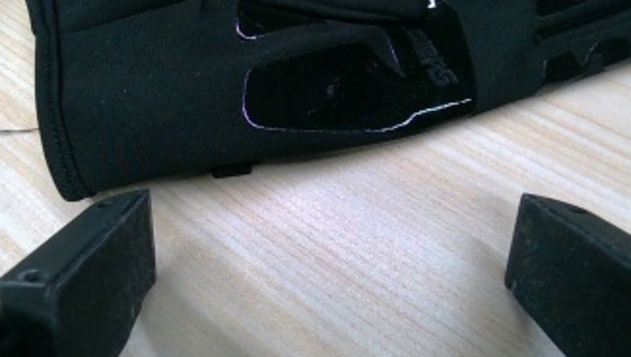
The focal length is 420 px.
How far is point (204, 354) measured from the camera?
0.092m

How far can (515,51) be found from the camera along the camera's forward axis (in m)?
0.127

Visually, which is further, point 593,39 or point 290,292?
point 593,39

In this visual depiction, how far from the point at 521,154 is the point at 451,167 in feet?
0.069

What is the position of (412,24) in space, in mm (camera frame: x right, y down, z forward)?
(29, -47, 130)

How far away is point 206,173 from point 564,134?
0.102m

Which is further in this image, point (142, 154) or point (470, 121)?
point (470, 121)

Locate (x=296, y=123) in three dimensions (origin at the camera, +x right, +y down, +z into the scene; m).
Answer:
(-0.005, -0.014, 0.110)

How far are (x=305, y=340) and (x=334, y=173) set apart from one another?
0.144ft

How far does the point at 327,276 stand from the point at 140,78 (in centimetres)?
6.9

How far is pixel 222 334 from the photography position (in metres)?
0.094

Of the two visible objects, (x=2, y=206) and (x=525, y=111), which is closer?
(x=2, y=206)

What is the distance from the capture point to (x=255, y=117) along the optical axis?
0.352 feet

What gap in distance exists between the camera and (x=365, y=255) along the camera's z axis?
0.345ft

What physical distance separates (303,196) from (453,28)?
6.9 cm

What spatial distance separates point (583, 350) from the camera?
0.070 metres

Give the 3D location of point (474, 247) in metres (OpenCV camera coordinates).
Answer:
(0.040, 0.017, 0.108)

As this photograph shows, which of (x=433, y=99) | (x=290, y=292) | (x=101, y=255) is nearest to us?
(x=101, y=255)

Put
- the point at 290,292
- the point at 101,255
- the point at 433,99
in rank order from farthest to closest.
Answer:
the point at 433,99 > the point at 290,292 > the point at 101,255

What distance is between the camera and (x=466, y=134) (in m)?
0.124

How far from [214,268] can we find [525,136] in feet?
0.309

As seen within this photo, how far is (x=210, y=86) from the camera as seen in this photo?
106mm

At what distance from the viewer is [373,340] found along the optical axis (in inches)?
3.77
